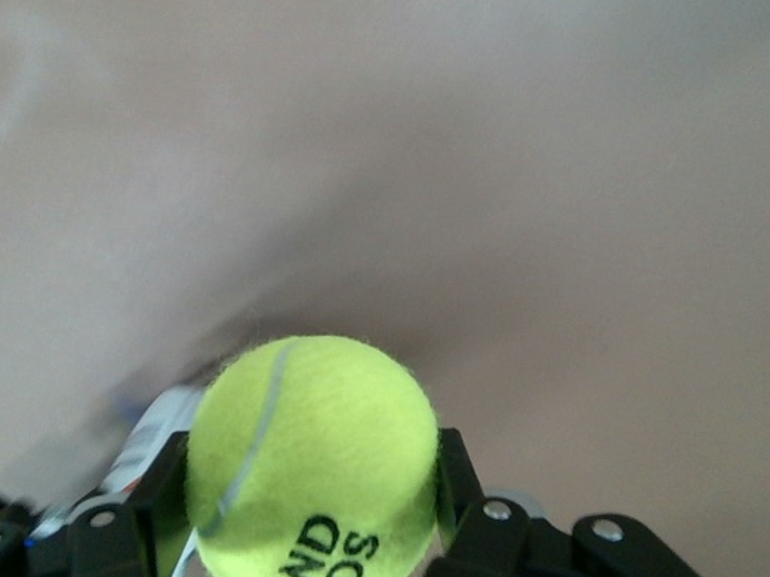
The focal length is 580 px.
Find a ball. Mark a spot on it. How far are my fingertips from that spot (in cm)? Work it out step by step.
Where the fingertips would meet: at (315, 452), depth: about 16.4 cm
Ball: at (311, 457), depth: about 12.6 cm
Ahead = object depth - fingertip depth = 12.6 - 16.4 = -3.8 cm
Right of the fingertips: about 0.2 cm
Down from the fingertips: about -1.3 cm
Distance = sqrt(ahead^2 + right^2 + down^2) = sqrt((-3.8)^2 + 0.2^2 + (-1.3)^2) = 4.0 cm
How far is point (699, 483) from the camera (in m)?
0.49
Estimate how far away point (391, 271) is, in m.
0.46
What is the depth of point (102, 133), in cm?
45.4
